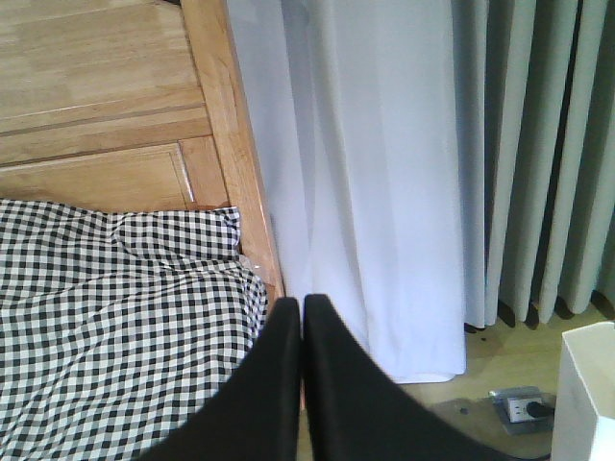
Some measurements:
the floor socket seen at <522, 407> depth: 44 inches
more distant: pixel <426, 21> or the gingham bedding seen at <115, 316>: pixel <426, 21>
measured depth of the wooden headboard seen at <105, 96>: 32 inches
